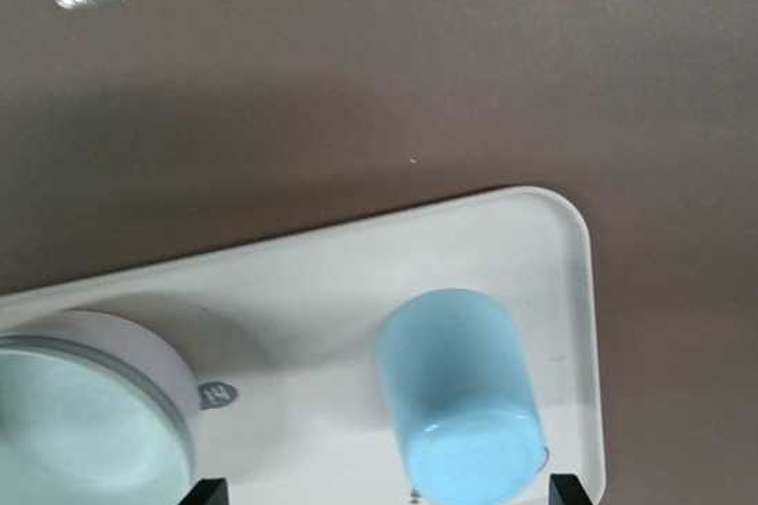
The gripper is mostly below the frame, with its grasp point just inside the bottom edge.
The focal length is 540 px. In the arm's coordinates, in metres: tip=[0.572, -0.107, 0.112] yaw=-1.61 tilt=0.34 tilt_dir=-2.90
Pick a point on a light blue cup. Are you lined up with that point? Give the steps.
Light blue cup: at (451, 357)
Spot straight below the gripper: (381, 310)
Error right in the picture ≈ 0.028 m
Error up in the picture ≈ 0.004 m
Picture right, in the arm's axes = (cos(yaw), sin(yaw)) = (cos(-1.61), sin(-1.61)) = (-0.039, -0.999)
Picture up, in the arm's axes = (-sin(yaw), cos(yaw)) = (0.999, -0.039)
Move = error right × picture right + error up × picture up = 0.028 × (-0.039, -0.999) + 0.004 × (0.999, -0.039) = (0.003, -0.028) m
Target = tip + move = (0.572, -0.107) + (0.003, -0.028) = (0.575, -0.135) m
Length of the move = √(0.003² + (-0.028)²) = 0.028 m
Lined up (within 0.02 m)? 0.028 ≥ 0.02, so no
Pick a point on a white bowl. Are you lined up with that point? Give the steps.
White bowl: at (88, 401)
Spot straight below the gripper: (381, 310)
Error right in the picture ≈ -0.140 m
Error up in the picture ≈ -0.028 m
Picture right, in the arm's axes = (cos(yaw), sin(yaw)) = (cos(-1.61), sin(-1.61)) = (-0.039, -0.999)
Picture up, in the arm's axes = (-sin(yaw), cos(yaw)) = (0.999, -0.039)
Move = error right × picture right + error up × picture up = -0.140 × (-0.039, -0.999) + (-0.028) × (0.999, -0.039) = (-0.023, 0.141) m
Target = tip + move = (0.572, -0.107) + (-0.023, 0.141) = (0.549, 0.034) m
Length of the move = √((-0.023)² + 0.141²) = 0.143 m
Lined up (within 0.02 m)? 0.143 ≥ 0.02, so no
